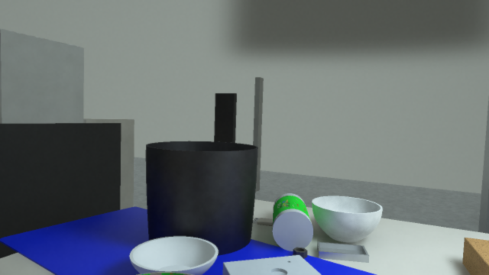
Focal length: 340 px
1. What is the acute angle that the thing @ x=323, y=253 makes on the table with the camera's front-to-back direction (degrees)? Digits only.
82
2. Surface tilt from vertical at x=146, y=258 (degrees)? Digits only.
43
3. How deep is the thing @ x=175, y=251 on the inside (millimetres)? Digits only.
30
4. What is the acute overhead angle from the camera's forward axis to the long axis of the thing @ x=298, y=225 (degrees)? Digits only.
5
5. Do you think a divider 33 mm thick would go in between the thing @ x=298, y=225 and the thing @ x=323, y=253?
No.
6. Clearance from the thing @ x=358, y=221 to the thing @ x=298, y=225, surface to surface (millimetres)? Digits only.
9
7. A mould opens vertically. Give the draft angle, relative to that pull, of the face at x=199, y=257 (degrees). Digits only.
47
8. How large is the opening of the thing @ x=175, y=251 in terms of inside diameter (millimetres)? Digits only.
104
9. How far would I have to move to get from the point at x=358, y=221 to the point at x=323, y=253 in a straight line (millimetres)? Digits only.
86
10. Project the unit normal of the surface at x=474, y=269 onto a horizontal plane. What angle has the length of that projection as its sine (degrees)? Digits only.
90
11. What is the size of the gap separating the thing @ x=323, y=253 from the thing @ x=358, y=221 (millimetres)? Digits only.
20
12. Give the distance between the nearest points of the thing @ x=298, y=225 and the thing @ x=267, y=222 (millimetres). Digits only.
10
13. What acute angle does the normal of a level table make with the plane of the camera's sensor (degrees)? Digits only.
4
